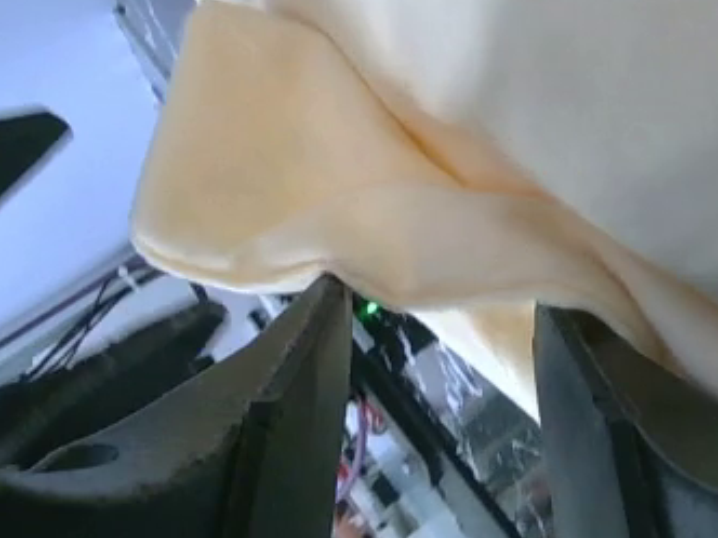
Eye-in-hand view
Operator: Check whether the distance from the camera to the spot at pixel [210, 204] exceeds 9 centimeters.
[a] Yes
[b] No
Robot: a
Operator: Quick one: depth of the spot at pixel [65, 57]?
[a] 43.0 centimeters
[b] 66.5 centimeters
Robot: b
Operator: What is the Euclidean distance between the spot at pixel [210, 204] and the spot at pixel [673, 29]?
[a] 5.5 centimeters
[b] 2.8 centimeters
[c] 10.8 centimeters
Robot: c
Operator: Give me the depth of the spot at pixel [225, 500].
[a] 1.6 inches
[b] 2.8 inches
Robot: b
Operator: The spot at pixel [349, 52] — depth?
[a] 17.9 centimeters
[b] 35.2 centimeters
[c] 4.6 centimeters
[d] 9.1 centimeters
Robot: a
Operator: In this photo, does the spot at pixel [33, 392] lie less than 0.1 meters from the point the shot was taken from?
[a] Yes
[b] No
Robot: b
